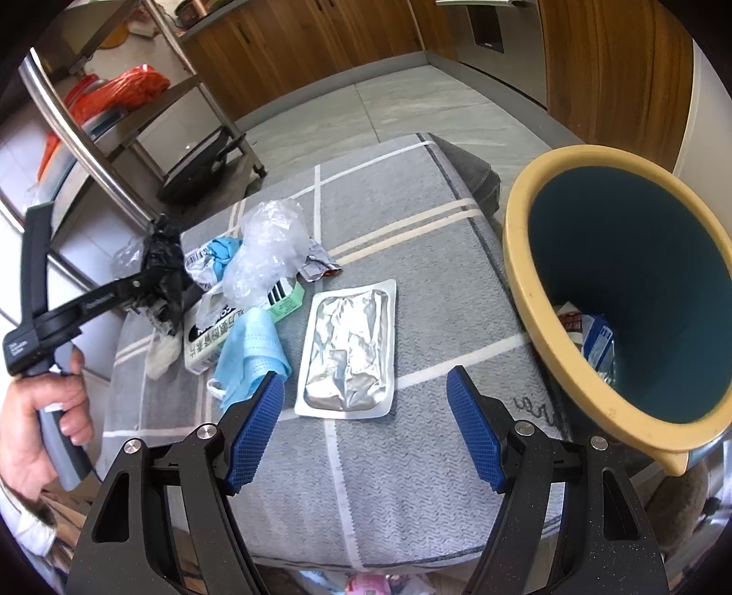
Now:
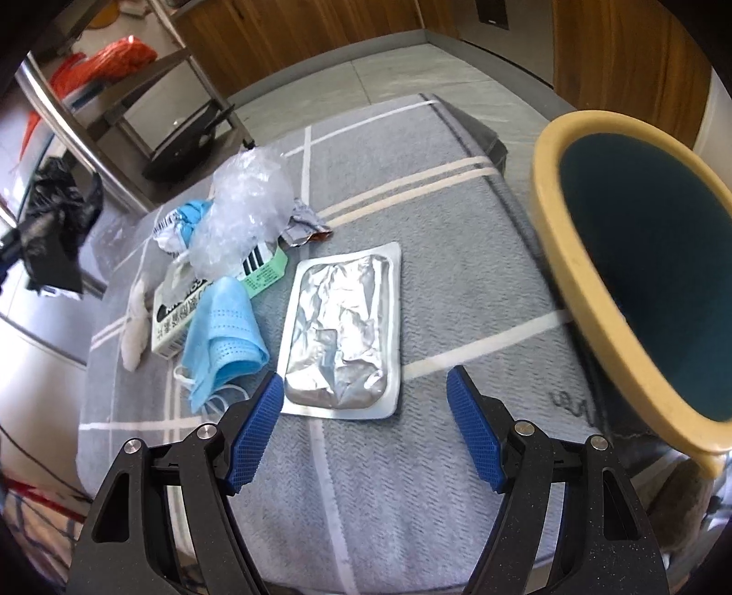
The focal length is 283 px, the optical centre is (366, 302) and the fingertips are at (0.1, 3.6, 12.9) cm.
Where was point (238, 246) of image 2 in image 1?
[264, 281]
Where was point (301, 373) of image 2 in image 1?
[318, 384]
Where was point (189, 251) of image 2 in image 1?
[222, 284]
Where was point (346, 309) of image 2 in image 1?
[353, 333]
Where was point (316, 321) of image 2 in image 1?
[330, 343]
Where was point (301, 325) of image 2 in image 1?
[318, 346]
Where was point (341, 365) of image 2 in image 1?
[350, 377]
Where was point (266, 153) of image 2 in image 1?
[285, 203]
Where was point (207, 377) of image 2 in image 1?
[240, 388]
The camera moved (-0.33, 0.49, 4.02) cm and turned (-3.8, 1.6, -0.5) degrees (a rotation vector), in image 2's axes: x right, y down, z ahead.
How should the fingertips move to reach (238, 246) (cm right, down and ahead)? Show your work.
Match in image 1: (264, 281)
Lens distortion: too large to triangulate
Depth by eye ~ 15.4 cm
Right of the camera ~ -7.7 cm
Down from the camera ~ -3.4 cm
Offset = (right, down, depth) - fingertips = (-7.7, -3.4, 15.4) - (0.1, 3.6, 12.9) = (-7.8, -7.0, 2.5) cm
If I closed now, would that point be between the fingertips? no
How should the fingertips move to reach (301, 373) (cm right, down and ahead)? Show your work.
Match in image 1: (318, 384)
Lens distortion: small
Corrected for the turn = (318, 384) rotated by (3.8, -1.6, 0.5) degrees = (310, 364)
Parallax in x = 310 - 301 = 9 px, too small to triangulate
Depth by eye ~ 13.7 cm
Right of the camera ~ -3.3 cm
Down from the camera ~ 3.6 cm
Offset = (right, down, depth) - fingertips = (-3.3, 3.6, 13.7) - (0.1, 3.6, 12.9) = (-3.4, 0.0, 0.8) cm
If I closed now, would that point be between the fingertips? maybe
